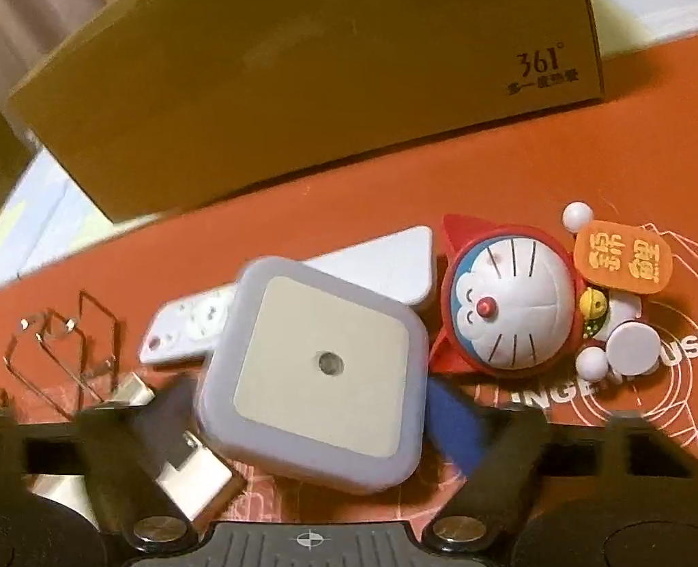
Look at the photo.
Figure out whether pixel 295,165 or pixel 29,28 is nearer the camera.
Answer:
pixel 295,165
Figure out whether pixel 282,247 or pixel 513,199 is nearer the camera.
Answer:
pixel 513,199
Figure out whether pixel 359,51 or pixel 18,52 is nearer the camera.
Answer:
pixel 359,51
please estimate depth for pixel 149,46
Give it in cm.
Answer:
22.5
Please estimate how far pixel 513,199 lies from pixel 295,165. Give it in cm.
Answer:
12.9
